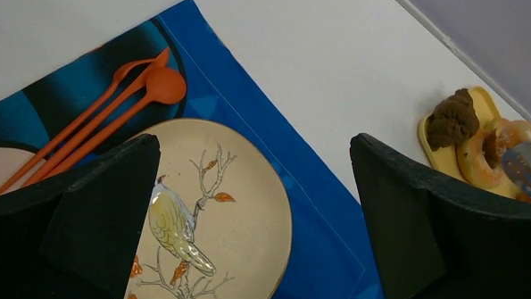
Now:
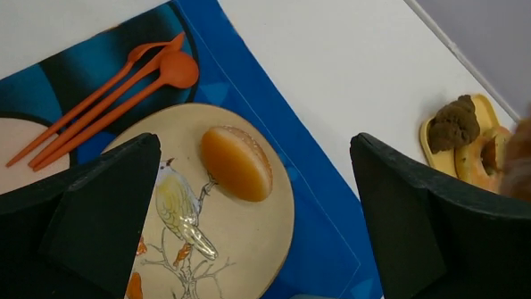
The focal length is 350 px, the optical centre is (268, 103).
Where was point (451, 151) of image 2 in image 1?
[451, 147]
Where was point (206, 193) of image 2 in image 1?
[200, 208]
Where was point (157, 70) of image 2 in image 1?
[143, 87]
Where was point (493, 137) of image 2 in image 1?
[494, 130]
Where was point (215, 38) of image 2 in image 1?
[201, 51]
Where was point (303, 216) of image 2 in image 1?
[302, 224]
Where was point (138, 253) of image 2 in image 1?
[133, 274]
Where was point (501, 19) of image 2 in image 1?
[493, 9]
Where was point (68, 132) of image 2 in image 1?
[56, 157]
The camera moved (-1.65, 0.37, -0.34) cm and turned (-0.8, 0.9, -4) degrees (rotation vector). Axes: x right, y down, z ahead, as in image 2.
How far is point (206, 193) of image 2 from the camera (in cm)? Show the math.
Match in image 1: (200, 208)
Lens distortion: small
With the camera's turn undone = (200, 208) rotated by (0.8, -0.9, 4) degrees = (188, 198)
Disparity in x = 188 − 206 = -18 px
Pixels from centre = 188 − 268 = -80 px
Depth = (focal length × move right − pixels from centre × move ahead) / disparity = (350 × (-1.65) − (-80) × (-0.34)) / (-18) = (-577.5 − 27.2) / (-18) = -604.7 / (-18) = 33.6 cm
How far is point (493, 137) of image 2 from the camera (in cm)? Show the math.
Match in image 1: (494, 130)
Lens distortion: small
With the camera's turn undone = (494, 130) rotated by (0.8, -0.9, 4) degrees = (484, 140)
Disparity in x = 484 − 493 = -9 px, too small to triangulate
Depth by eye ≈ 52.8 cm
